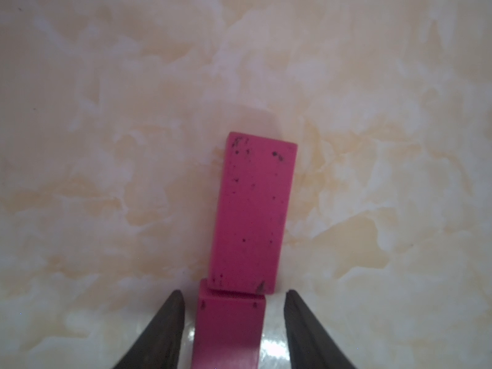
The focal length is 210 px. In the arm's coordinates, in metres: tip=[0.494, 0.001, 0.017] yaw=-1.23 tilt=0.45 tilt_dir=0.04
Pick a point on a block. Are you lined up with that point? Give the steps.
Block: pixel (258, 165)
Going straight down, the gripper lands at: (235, 300)
Offset right in the picture ≈ 0.008 m
Offset up in the picture ≈ 0.058 m
Picture right, in the arm's axes = (cos(yaw), sin(yaw)) = (cos(-1.23), sin(-1.23)) = (0.334, -0.942)
Picture up, in the arm's axes = (-sin(yaw), cos(yaw)) = (0.942, 0.334)
Move = offset right × picture right + offset up × picture up = 0.008 × (0.334, -0.942) + 0.058 × (0.942, 0.334) = (0.057, 0.012) m
New position = tip + move = (0.494, 0.001) + (0.057, 0.012) = (0.551, 0.013) m
Distance to move = √(0.057² + 0.012²) = 0.058 m
Lined up (within 0.02 m)? 0.058 ≥ 0.02, so no
